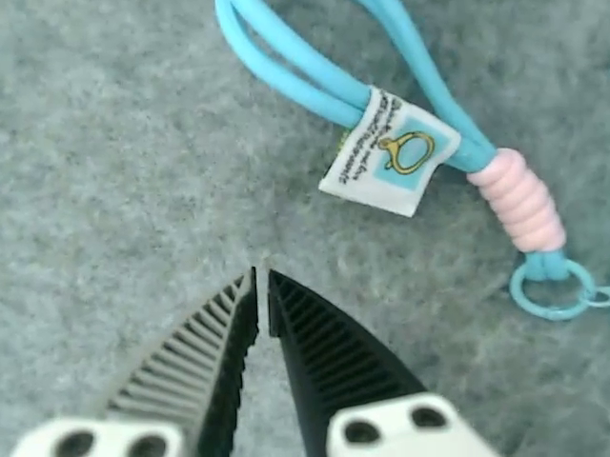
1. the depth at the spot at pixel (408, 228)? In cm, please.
13.0
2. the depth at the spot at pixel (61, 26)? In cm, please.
11.7
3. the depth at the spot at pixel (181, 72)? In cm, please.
12.0
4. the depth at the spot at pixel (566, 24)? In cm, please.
11.6
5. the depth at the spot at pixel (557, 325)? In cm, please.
13.8
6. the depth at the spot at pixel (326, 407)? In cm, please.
8.2
